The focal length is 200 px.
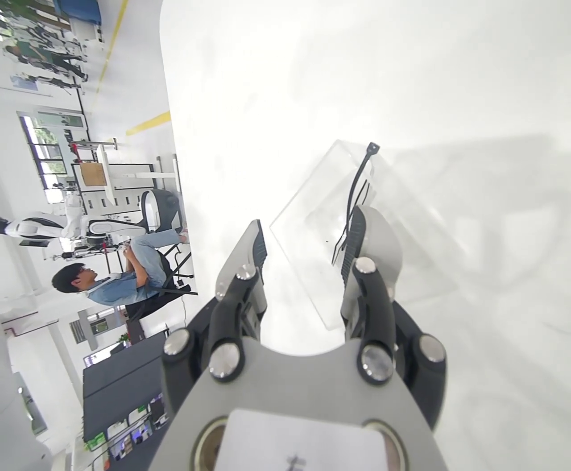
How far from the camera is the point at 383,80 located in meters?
0.125

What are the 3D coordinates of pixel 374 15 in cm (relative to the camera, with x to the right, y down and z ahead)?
(4.4, -12.7, 12.3)

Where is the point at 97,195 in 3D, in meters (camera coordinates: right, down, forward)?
(-2.451, -0.294, 2.379)

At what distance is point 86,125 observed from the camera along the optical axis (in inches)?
191.94

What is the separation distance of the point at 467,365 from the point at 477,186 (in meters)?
0.107

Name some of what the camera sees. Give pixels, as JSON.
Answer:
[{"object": "clear sheet", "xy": [312, 196]}, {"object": "black zip tie", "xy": [372, 149]}]

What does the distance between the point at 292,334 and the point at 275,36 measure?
0.311 metres

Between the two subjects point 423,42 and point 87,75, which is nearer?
point 423,42

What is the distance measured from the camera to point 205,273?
1.351 feet

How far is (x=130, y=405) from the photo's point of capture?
2.901 m

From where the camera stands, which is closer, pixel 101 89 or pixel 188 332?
pixel 188 332

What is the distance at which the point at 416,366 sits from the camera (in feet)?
0.197

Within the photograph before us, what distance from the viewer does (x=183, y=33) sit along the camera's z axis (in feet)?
0.998

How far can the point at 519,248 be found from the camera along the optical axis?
0.316ft

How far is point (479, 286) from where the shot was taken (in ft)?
0.358

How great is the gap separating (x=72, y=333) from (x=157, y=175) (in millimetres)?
4554

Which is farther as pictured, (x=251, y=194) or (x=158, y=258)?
(x=158, y=258)

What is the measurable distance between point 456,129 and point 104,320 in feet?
22.075
